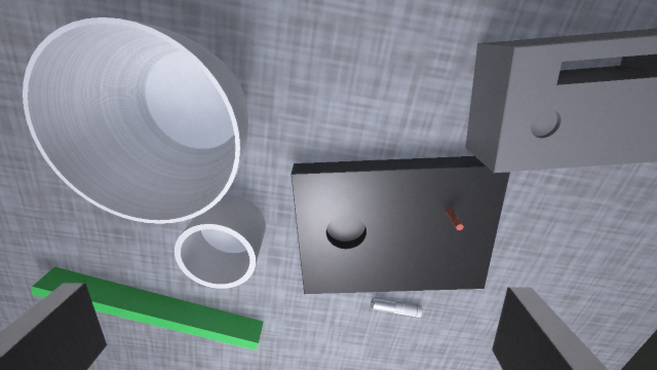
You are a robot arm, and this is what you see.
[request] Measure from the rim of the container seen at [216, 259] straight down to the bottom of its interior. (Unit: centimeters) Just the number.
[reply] 3.4
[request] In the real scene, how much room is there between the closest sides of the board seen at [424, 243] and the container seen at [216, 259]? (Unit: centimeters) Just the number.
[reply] 2.7
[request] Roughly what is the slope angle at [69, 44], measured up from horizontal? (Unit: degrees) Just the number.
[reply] 85
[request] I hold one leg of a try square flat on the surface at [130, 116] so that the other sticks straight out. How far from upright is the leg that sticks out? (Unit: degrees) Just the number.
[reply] 73
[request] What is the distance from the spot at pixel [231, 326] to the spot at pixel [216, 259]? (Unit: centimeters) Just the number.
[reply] 7.8
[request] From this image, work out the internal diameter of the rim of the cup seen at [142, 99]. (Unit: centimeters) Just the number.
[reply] 9.0
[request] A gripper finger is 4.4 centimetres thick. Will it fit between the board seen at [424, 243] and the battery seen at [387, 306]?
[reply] no
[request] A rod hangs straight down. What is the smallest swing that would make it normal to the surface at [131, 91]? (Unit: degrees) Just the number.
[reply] 72
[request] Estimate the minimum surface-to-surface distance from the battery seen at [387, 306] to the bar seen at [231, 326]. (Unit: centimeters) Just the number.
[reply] 10.1
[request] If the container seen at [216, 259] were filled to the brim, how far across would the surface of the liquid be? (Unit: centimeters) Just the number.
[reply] 4.6
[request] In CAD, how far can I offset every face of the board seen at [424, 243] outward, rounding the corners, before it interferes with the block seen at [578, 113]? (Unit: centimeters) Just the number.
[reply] 0.6
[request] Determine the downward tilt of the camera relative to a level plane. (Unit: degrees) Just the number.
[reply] 64
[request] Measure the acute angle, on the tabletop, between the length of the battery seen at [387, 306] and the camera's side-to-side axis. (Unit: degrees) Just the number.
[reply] 12
